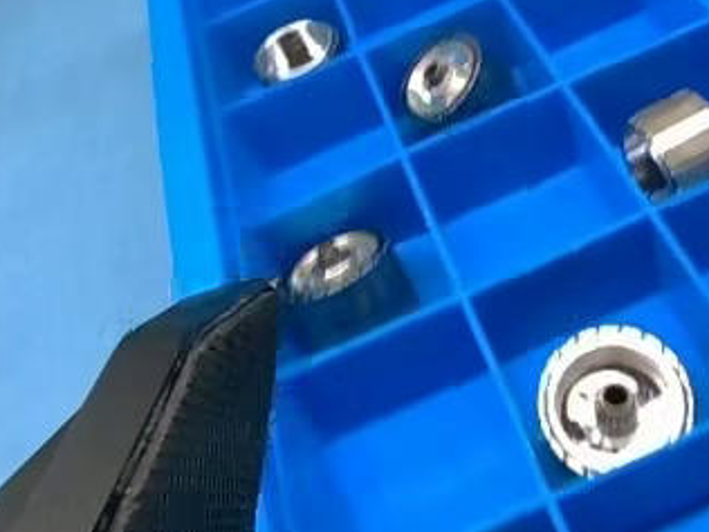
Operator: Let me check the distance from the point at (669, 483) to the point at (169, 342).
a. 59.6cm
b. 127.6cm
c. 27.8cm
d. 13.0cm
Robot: d. 13.0cm
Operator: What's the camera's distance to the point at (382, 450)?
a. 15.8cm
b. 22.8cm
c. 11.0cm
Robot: b. 22.8cm
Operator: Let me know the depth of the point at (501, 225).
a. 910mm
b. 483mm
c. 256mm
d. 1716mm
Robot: c. 256mm
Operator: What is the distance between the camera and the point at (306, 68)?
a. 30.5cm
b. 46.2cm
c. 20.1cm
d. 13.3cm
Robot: a. 30.5cm
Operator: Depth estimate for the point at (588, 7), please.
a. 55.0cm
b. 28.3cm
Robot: b. 28.3cm
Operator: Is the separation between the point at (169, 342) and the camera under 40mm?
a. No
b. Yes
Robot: a. No
